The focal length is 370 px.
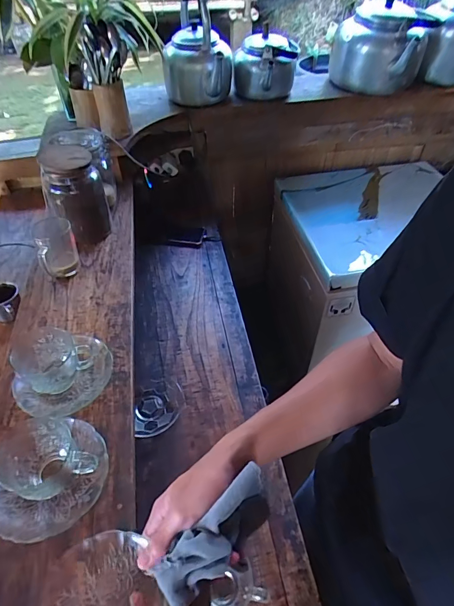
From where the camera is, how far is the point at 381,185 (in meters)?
1.26

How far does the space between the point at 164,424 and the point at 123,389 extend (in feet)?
0.46

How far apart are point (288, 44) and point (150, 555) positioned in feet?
3.90

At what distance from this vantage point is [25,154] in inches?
44.56

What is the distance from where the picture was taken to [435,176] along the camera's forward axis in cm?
129.3

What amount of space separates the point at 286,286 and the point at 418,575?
3.103 ft

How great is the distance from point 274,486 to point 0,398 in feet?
1.41

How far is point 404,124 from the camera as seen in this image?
1.31 metres

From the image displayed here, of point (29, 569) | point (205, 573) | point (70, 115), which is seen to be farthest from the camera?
point (70, 115)

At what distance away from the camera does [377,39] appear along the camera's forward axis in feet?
3.43

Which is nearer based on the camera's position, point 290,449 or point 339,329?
point 290,449

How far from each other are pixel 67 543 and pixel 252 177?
115.6 centimetres

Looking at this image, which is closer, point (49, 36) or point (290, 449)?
point (290, 449)

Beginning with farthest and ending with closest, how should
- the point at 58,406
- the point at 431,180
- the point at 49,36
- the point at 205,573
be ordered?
the point at 431,180 > the point at 49,36 > the point at 58,406 > the point at 205,573

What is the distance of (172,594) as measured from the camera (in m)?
0.32

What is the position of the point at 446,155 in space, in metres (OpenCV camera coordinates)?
(0.835, -0.562, 1.427)

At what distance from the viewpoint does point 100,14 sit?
0.79 m

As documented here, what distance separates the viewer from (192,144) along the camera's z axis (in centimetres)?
114.1

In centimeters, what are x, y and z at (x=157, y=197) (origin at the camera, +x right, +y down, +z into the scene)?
(-21.6, -32.7, 115.8)

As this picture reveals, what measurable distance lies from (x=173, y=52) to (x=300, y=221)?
1.815 feet

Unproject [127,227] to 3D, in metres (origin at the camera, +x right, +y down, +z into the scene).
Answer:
(-0.218, -0.164, 0.819)

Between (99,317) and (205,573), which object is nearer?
(205,573)

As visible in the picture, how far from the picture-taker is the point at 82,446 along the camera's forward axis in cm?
47.3
